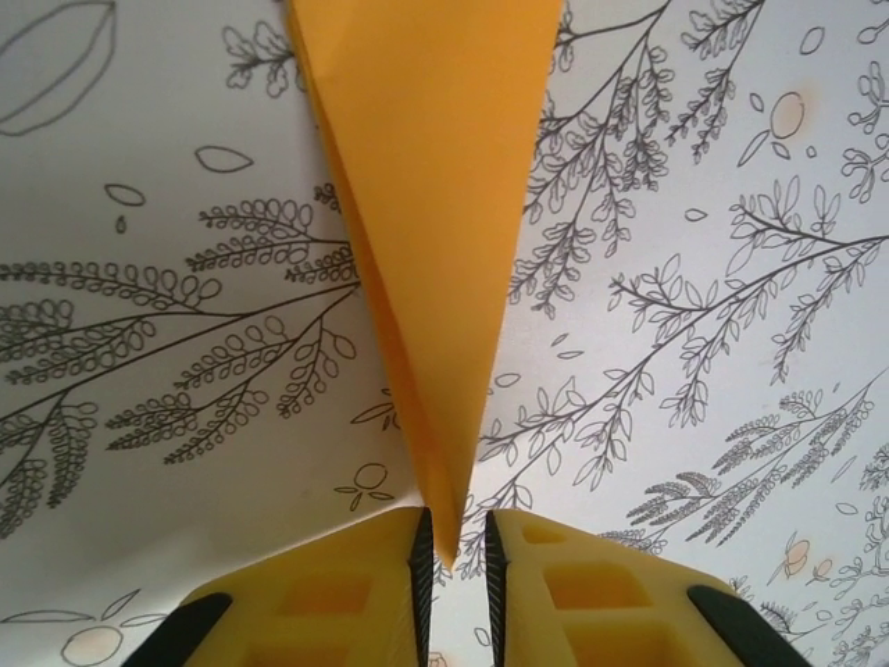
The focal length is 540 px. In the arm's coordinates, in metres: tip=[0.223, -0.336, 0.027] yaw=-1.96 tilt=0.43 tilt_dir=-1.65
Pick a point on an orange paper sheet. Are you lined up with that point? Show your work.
Orange paper sheet: pixel (427, 89)
Going straight down, the gripper lands at: (445, 511)
Offset right in the image ≈ 0.000 m
Offset up in the image ≈ 0.071 m
Image right, in the arm's axes = (cos(yaw), sin(yaw)) = (cos(-1.96), sin(-1.96)) = (-0.379, -0.925)
Image up, in the arm's axes = (-sin(yaw), cos(yaw)) = (0.925, -0.379)
Move = offset right × image right + offset up × image up = 0.000 × (-0.379, -0.925) + 0.071 × (0.925, -0.379) = (0.066, -0.027) m
Goal = tip + move = (0.223, -0.336) + (0.066, -0.027) = (0.289, -0.363) m
Length of the move = √(0.066² + (-0.027)²) = 0.071 m
Lined up (within 0.02 m)? 0.071 ≥ 0.02, so no
